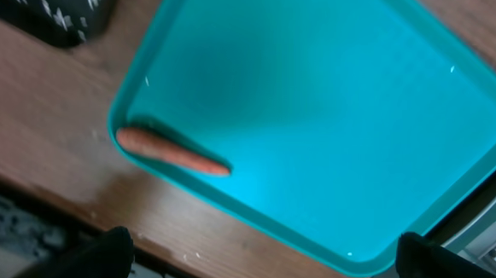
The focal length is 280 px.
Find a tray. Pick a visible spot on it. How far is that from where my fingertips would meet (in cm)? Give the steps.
Where the fingertips would meet: at (262, 242), depth ≈ 9.5 cm
Tray: at (318, 87), depth ≈ 30.1 cm
Forward = object depth - fingertip depth = 30.1 - 9.5 = 20.6 cm
Right of the fingertips ≈ 5.9 cm
Down from the fingertips ≈ -9.6 cm
Total distance = √(forward² + right² + down²) = √(20.6² + 5.9² + (-9.6)²) = 23.5 cm
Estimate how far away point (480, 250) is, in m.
0.318
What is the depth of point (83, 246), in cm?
7.5
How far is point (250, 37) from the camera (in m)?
0.279
